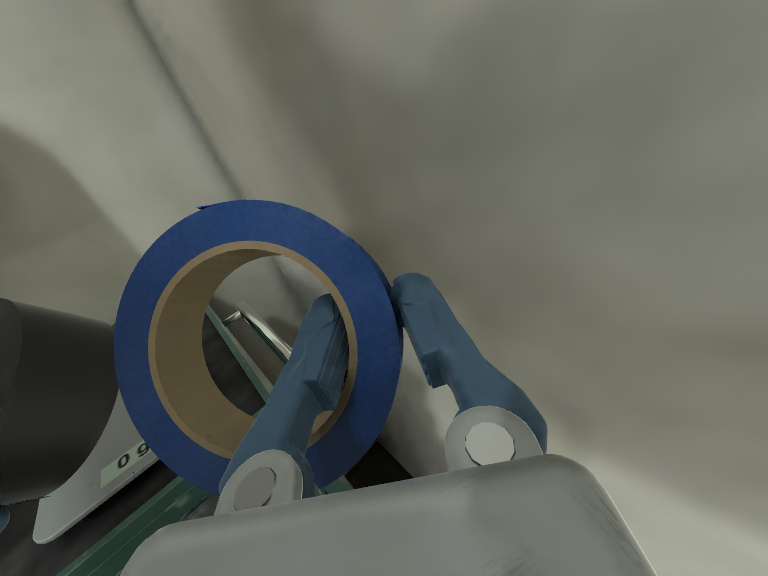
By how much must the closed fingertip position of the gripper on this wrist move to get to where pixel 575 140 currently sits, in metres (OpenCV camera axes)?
(0.096, -0.079, 0.023)

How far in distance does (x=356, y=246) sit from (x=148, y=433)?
10.8 centimetres

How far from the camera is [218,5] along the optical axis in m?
0.302

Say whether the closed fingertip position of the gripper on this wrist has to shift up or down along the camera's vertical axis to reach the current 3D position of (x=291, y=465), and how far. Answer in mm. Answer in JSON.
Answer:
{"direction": "down", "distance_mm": 32}

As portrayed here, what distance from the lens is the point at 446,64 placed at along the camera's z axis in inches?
6.69

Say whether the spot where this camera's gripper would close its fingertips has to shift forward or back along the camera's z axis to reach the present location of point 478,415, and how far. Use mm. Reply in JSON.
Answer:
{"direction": "back", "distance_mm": 58}

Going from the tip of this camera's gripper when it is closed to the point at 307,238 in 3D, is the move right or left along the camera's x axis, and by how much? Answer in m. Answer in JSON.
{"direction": "left", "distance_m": 0.023}

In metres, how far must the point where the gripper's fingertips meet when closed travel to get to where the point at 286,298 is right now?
0.727

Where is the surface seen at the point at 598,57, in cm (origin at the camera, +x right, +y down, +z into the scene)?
(8.8, -9.4, 12.3)

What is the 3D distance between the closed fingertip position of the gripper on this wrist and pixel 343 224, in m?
0.269

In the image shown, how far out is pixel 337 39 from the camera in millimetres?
217

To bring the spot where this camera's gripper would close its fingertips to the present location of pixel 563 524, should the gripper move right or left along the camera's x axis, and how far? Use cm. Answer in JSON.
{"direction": "right", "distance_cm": 2.5}

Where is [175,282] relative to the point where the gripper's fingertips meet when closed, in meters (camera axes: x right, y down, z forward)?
(-0.075, -0.010, -0.008)

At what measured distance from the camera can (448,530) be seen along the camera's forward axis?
0.124 ft

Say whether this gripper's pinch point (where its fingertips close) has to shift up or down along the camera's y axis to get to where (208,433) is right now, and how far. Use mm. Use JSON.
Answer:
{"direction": "down", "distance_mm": 49}

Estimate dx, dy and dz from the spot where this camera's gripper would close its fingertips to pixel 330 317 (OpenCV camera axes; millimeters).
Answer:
(-15, 3, -15)

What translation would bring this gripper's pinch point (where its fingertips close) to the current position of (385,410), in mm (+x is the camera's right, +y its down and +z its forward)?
(5, 35, -17)

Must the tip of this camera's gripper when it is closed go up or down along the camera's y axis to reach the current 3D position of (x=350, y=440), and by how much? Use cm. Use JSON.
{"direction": "down", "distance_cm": 4.7}

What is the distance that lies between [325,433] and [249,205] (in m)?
0.087

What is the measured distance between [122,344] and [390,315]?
10.6cm
